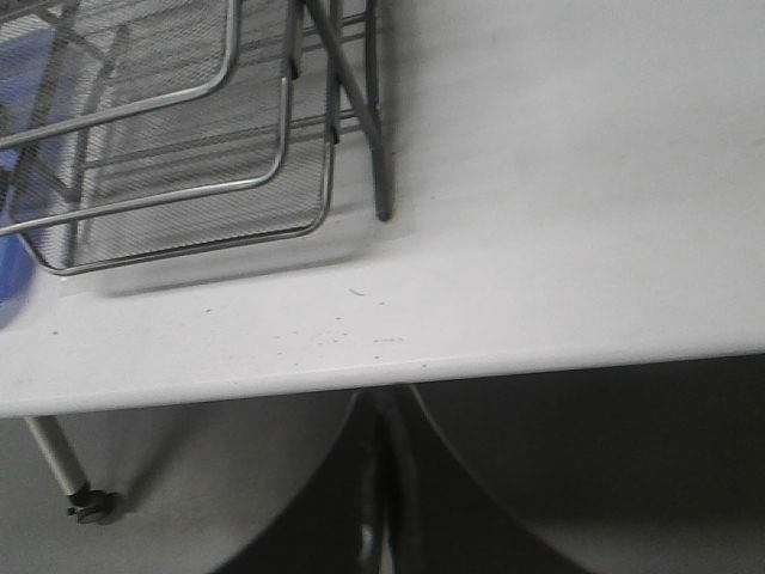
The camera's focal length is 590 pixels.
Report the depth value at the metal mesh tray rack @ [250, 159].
47.1 cm

